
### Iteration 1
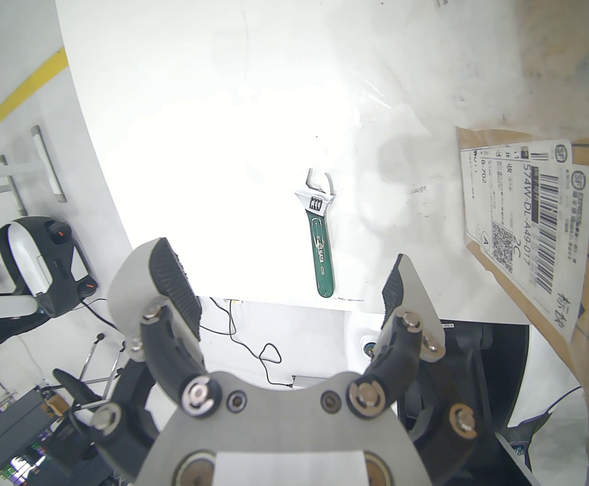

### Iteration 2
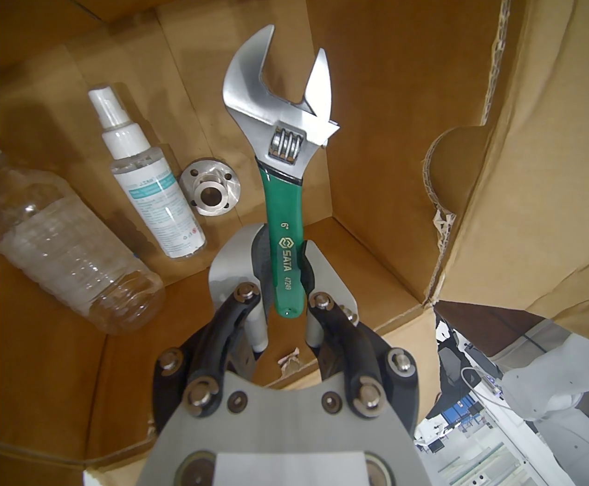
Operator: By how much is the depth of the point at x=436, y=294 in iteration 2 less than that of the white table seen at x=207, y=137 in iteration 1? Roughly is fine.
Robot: 78 mm
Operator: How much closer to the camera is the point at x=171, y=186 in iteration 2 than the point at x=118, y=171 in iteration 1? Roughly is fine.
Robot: 139 mm
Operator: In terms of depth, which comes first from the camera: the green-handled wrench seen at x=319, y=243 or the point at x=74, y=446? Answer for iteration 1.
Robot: The green-handled wrench seen at x=319, y=243
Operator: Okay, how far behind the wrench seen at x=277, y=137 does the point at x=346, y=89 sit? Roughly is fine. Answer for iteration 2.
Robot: 64 mm
